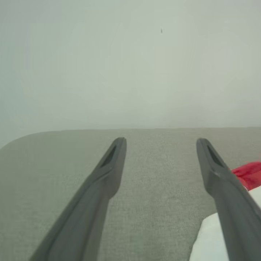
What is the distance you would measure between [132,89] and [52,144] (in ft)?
1.001

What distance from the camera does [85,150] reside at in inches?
15.22

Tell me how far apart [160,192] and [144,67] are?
42.9 cm

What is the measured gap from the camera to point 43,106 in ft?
2.061

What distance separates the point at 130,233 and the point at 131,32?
1.724 ft

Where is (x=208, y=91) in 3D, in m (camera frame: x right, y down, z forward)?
(0.273, -0.140, 0.595)

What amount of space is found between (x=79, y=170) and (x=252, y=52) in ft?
2.090

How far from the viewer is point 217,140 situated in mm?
391

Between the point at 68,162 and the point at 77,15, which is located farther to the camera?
the point at 77,15

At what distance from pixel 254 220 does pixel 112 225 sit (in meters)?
0.201

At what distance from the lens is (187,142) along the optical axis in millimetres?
385

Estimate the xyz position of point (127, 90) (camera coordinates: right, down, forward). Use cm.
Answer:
(-0.9, -13.4, 60.1)

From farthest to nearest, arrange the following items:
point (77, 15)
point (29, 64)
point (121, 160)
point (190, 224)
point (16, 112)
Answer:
1. point (16, 112)
2. point (29, 64)
3. point (77, 15)
4. point (190, 224)
5. point (121, 160)

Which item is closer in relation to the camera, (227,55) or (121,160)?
(121,160)

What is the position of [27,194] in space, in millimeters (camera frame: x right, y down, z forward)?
(-156, 99, 282)

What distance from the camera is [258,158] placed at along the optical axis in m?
0.318

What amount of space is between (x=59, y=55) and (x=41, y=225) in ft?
1.606

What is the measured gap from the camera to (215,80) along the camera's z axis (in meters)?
0.581

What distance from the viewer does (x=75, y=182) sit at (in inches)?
11.64

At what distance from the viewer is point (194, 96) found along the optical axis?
60.5 centimetres

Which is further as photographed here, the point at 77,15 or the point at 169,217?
the point at 77,15

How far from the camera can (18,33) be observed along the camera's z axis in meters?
0.540

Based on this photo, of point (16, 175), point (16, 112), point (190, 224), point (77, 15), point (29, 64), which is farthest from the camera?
point (16, 112)
